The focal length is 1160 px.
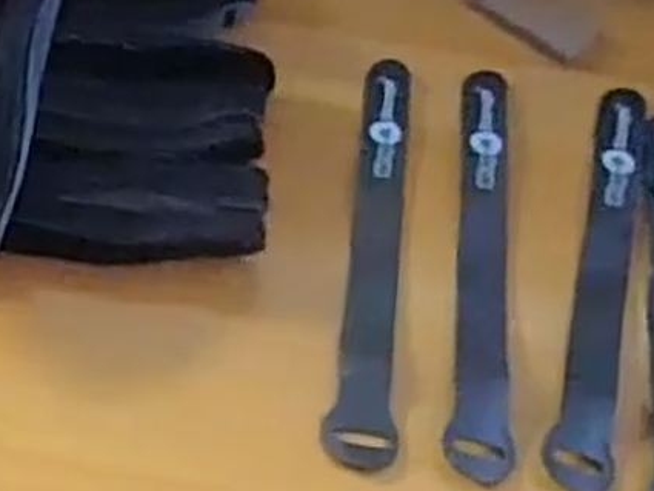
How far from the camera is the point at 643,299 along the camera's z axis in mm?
490

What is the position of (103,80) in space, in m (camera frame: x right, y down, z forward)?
(-0.098, -0.072, 0.503)

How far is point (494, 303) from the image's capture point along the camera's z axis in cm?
47.7

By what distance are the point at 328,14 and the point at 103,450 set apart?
254 mm

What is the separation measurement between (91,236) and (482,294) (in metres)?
0.159

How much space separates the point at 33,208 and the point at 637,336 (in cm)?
24.5

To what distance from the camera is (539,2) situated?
0.613 m

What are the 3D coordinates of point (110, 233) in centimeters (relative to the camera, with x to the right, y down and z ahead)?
(-8.9, -0.5, 47.0)

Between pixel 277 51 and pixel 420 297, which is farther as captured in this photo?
pixel 277 51

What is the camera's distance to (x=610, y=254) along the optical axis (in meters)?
0.503

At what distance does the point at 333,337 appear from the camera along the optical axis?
18.00 inches

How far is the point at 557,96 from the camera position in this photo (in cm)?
56.1

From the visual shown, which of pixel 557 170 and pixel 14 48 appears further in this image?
pixel 557 170

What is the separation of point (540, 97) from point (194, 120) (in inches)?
6.42

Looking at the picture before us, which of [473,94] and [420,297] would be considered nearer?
[420,297]

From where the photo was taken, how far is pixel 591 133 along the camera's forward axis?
546 millimetres

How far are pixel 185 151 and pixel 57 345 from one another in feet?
0.340

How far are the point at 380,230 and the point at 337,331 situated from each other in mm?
55

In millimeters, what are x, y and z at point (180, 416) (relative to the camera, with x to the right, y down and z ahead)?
(-55, 65, 432)

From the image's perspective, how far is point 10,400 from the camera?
42.7 cm

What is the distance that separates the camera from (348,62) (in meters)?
0.555
